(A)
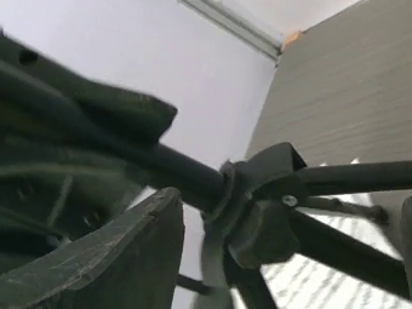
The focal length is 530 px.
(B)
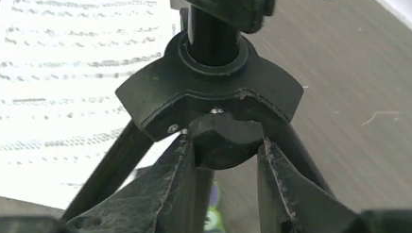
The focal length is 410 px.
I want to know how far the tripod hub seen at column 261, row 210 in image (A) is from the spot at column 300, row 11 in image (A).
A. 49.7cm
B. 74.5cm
B. 74.5cm
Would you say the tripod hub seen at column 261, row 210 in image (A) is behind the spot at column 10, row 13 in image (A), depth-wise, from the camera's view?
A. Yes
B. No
B. No
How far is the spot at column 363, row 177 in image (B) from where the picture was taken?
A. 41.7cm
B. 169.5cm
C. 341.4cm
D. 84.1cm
A. 41.7cm
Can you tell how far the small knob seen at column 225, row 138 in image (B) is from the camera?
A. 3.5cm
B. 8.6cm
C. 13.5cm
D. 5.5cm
C. 13.5cm
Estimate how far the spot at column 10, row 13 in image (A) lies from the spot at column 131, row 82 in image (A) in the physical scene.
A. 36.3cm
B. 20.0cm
B. 20.0cm
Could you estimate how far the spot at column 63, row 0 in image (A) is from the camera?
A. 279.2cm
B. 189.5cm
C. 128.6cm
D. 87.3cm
D. 87.3cm
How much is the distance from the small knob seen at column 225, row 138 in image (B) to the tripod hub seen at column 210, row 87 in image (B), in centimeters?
2.1cm.
